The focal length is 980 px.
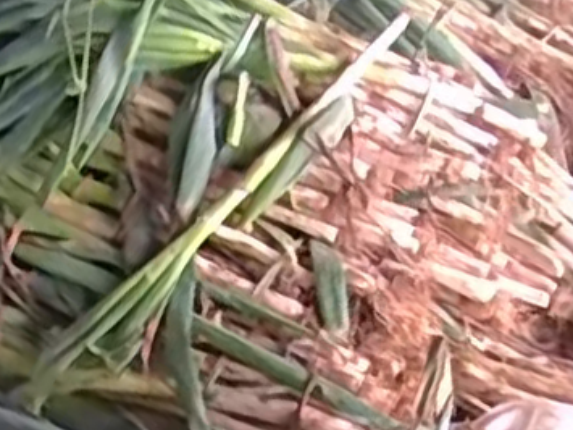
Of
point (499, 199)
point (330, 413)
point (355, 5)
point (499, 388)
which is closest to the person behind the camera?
point (330, 413)

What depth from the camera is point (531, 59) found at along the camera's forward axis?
1.659 meters

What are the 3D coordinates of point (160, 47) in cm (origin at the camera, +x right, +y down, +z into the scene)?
(-16.4, -21.8, 129.2)

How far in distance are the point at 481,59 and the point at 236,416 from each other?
0.835 metres

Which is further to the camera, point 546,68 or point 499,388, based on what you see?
point 546,68

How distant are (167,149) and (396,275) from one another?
341mm

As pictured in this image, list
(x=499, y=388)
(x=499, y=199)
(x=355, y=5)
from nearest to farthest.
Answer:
1. (x=499, y=388)
2. (x=499, y=199)
3. (x=355, y=5)

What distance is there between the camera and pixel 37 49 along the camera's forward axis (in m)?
1.291

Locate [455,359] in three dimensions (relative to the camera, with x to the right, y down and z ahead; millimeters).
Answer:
(211, 180, 1217)

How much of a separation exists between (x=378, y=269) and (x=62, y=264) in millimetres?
396

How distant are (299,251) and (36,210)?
33.6cm

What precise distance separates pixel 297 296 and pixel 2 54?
0.506 m

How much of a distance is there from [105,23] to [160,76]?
10.5cm

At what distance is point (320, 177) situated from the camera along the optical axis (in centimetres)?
126.7

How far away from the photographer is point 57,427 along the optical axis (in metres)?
1.119

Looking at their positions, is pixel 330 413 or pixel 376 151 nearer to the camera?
pixel 330 413

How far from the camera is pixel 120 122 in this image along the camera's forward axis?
4.249 feet

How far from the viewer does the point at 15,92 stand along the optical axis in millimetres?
1299

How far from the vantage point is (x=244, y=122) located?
1.287 meters

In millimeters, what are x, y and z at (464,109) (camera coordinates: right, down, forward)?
(248, -148, 1366)

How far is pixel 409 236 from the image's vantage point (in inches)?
49.88

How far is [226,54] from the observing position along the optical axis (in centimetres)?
131.3

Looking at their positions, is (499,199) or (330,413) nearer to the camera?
(330,413)
